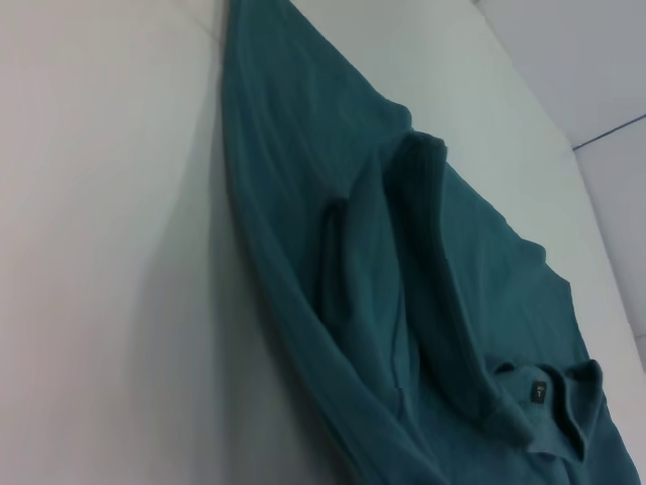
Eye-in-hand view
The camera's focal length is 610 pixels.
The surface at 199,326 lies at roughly 10 inches from the camera.
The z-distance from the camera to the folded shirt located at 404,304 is 13 inches.
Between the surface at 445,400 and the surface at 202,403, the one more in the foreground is the surface at 202,403.
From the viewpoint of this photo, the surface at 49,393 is 7 inches away.
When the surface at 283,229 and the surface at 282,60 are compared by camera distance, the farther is the surface at 282,60.
